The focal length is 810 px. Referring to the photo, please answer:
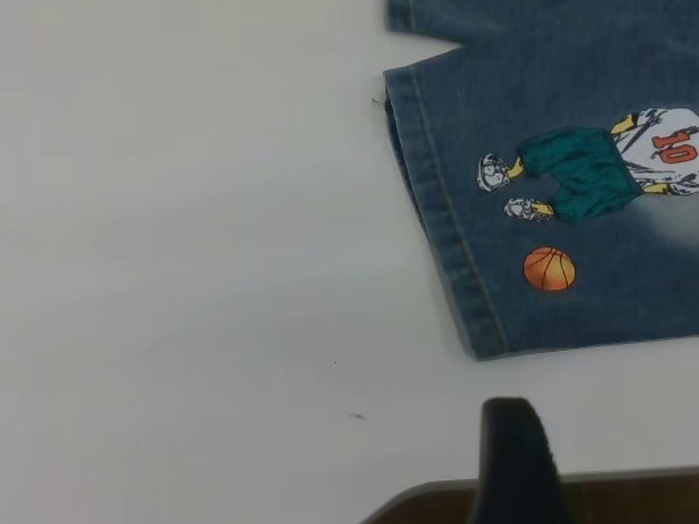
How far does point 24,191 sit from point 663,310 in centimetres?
35.4

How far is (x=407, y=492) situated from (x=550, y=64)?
0.26m

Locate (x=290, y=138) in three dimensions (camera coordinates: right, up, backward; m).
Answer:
(-0.035, 0.073, -0.481)

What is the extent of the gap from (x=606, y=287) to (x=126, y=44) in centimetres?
32.8

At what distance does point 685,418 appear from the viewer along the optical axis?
0.38 meters

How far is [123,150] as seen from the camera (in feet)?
1.58

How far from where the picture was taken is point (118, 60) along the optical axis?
20.26 inches

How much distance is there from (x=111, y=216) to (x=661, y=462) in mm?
313

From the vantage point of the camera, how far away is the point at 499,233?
0.43 meters

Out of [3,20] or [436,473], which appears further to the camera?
[3,20]

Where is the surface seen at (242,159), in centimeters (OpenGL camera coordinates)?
(-6.2, 6.0, -47.5)

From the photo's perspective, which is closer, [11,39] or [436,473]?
[436,473]

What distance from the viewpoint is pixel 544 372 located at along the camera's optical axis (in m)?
0.40

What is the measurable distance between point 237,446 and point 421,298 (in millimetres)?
120

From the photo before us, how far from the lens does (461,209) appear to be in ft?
1.44

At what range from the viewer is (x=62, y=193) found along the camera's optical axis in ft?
1.54

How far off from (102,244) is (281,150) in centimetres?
11.3

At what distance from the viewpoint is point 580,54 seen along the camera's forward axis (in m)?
0.47

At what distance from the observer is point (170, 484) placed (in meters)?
0.38

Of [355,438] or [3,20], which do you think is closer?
[355,438]

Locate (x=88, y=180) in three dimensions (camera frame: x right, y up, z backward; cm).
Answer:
(-14.9, 4.7, -47.3)
